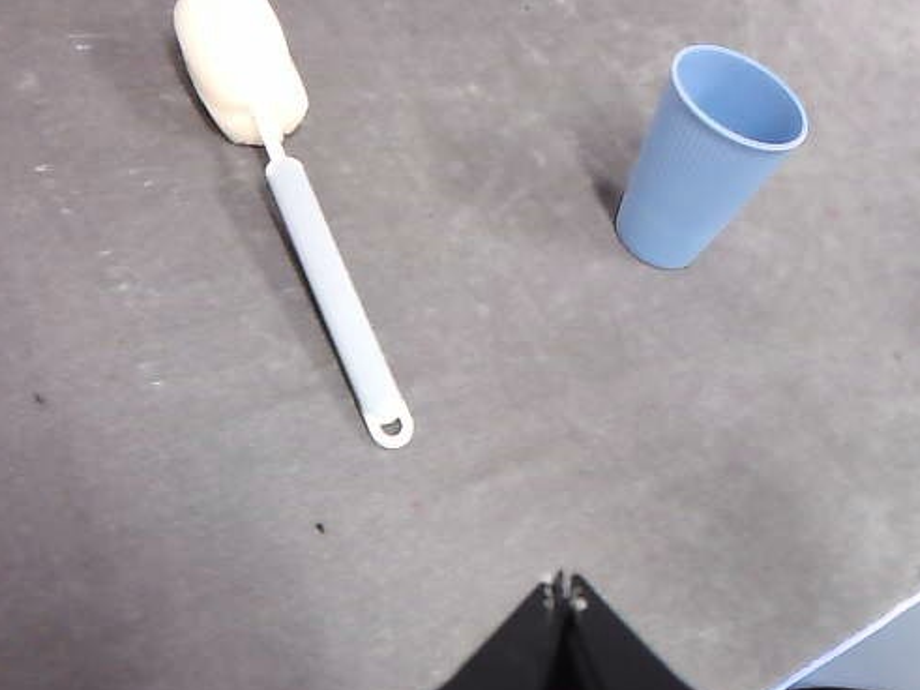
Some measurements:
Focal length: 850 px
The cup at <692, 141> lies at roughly 45.4 centimetres from the camera.
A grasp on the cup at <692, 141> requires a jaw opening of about 6.9 centimetres.
